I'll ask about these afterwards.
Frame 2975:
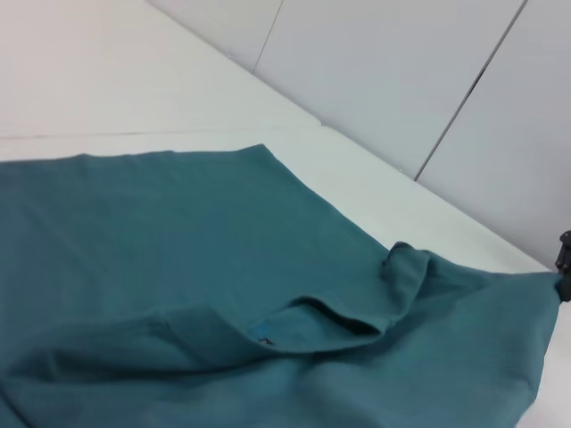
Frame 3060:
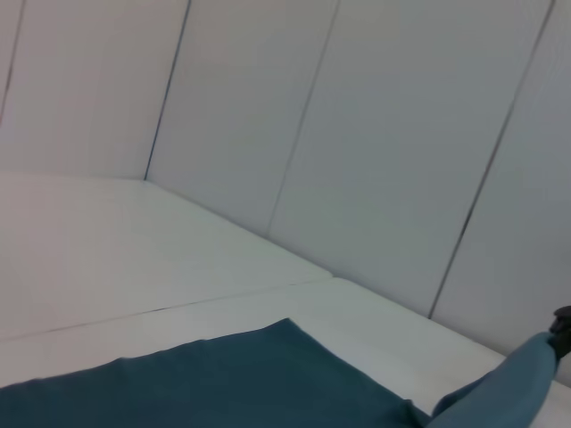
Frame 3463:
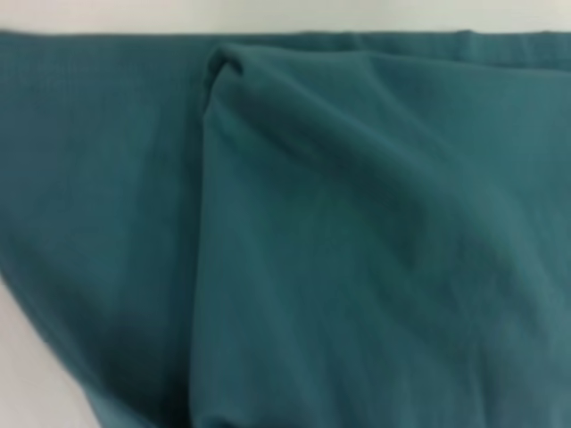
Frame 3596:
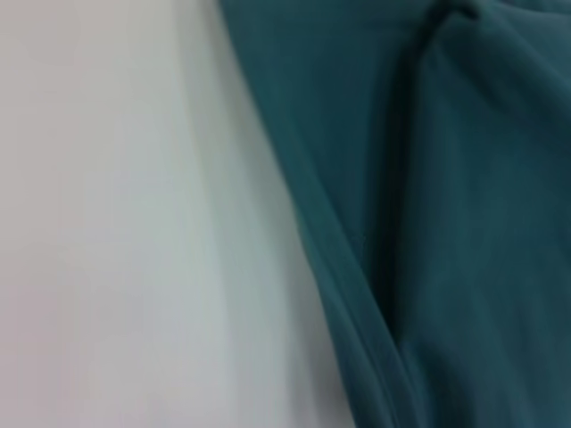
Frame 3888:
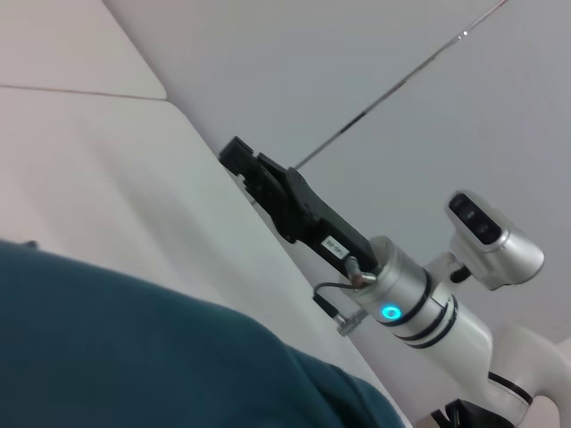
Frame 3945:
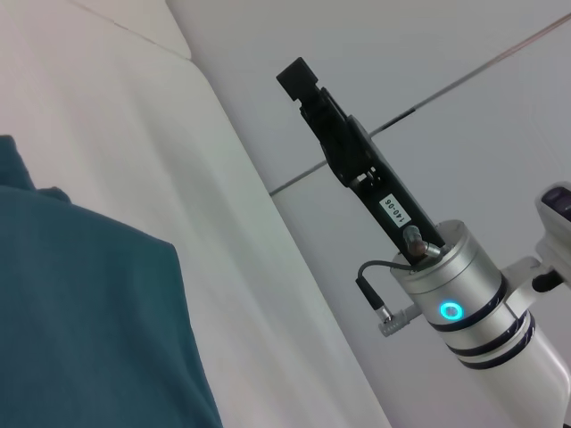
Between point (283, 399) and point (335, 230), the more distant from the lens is point (335, 230).
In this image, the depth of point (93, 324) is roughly 11.4 in.
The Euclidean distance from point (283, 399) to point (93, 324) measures 8.1 in.
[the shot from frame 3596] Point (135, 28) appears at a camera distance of 8.5 in.
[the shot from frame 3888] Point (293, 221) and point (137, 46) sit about 18.8 in from each other.
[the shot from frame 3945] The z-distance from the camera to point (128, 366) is 11.6 in.
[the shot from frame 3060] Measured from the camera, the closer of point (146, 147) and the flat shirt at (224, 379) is the flat shirt at (224, 379).
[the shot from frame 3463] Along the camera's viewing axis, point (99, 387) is 7.7 in out.
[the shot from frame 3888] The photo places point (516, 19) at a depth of 25.9 in.
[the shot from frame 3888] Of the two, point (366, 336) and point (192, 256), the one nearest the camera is point (192, 256).
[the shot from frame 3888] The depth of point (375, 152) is 29.0 in.
